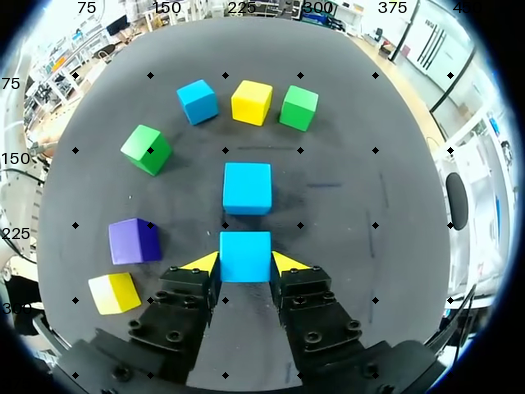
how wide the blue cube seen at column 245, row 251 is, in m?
0.028m

